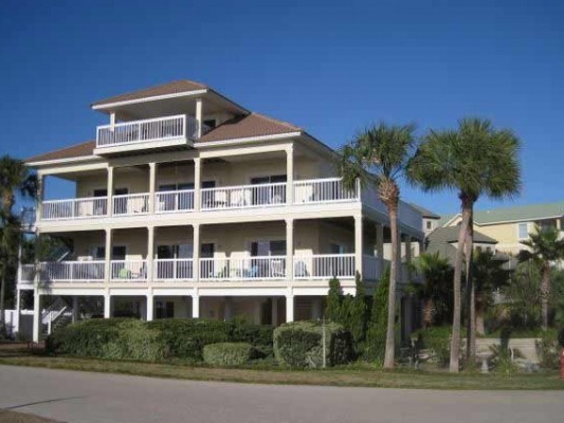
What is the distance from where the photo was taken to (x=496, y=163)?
865 inches

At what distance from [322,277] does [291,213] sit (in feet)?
9.64

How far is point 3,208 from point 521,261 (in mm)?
26684

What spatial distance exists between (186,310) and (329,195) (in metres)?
11.0

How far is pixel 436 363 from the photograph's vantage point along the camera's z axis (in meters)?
24.5

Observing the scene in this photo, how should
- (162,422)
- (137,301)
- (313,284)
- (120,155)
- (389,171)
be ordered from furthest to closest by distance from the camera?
1. (137,301)
2. (120,155)
3. (313,284)
4. (389,171)
5. (162,422)

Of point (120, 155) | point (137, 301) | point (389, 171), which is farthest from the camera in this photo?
point (137, 301)

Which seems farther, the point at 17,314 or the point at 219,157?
the point at 17,314

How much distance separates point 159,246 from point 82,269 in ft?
12.7

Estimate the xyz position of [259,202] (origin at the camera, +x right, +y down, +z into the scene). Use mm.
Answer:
(-959, -389, 29511)

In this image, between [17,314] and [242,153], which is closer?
[242,153]

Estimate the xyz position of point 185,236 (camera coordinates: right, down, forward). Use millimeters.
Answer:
(-4739, 1224, 33675)

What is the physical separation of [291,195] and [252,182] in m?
4.45

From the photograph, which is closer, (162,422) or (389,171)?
(162,422)

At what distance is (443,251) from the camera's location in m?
48.3

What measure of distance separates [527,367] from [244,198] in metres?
13.4

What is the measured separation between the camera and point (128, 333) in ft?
85.3

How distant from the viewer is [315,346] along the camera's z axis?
23146mm

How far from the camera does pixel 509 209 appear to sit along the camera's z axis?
2752 inches

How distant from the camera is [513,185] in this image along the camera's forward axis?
22222mm

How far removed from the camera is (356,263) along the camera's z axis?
2671 centimetres

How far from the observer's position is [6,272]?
43.3 meters

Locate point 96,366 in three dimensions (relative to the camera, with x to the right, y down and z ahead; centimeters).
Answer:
(-620, 519, 2294)
